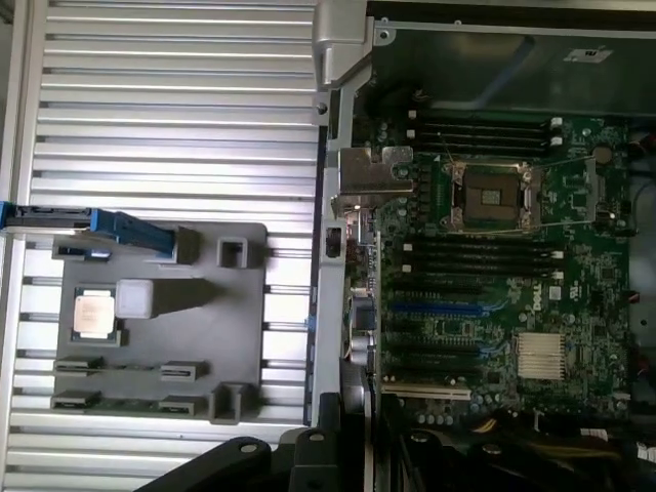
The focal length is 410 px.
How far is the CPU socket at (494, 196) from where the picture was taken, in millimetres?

412

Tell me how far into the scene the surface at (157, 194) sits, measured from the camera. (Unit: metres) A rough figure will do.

0.45

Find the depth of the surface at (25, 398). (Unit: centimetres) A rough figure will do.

43

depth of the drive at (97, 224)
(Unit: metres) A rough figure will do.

0.27

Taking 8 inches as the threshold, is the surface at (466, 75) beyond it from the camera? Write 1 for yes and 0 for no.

1

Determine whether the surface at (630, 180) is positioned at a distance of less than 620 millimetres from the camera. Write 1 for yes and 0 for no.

1

